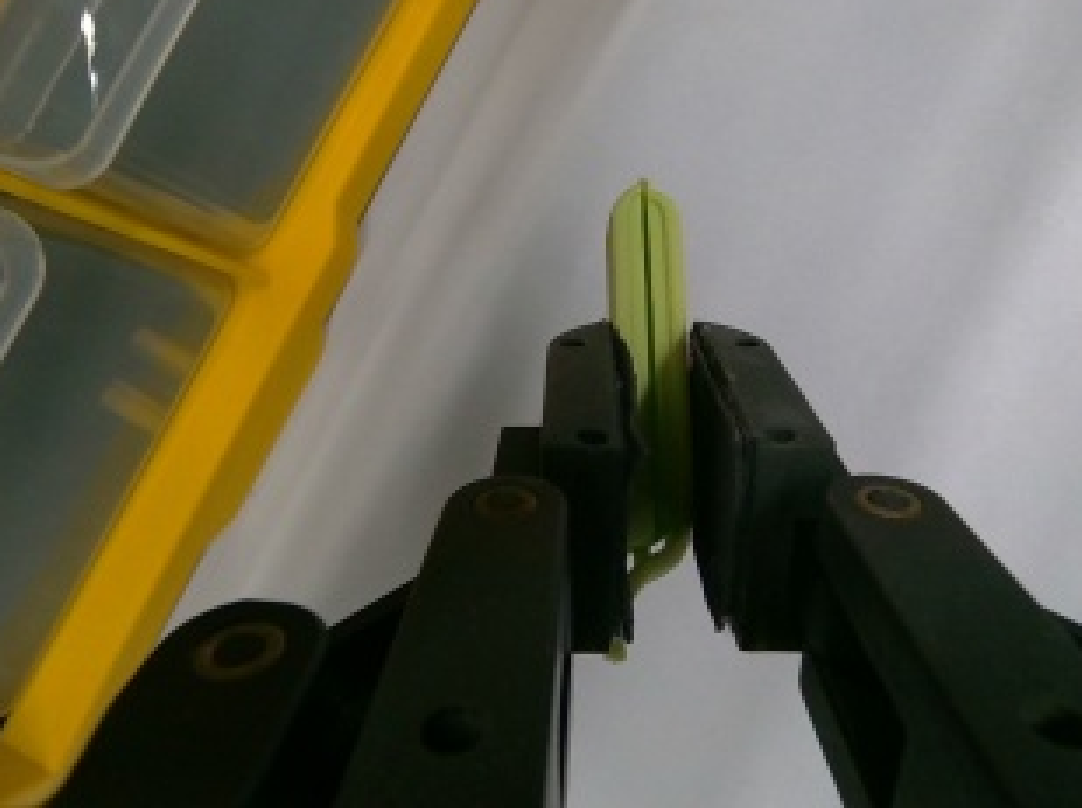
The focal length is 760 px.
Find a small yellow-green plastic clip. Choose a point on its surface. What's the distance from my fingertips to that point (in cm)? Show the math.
Where the fingertips would meet: at (670, 402), depth ≈ 11.2 cm
Small yellow-green plastic clip: at (646, 246), depth ≈ 9.8 cm
Forward = object depth - fingertip depth = 9.8 - 11.2 = -1.4 cm
Right of the fingertips ≈ -0.4 cm
Down from the fingertips ≈ -2.0 cm
Straight-line distance = sqrt(forward^2 + right^2 + down^2) = sqrt((-1.4)^2 + (-0.4)^2 + (-2.0)^2) = 2.5 cm
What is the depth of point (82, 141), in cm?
10.4
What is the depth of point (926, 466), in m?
0.184
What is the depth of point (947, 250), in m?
0.187
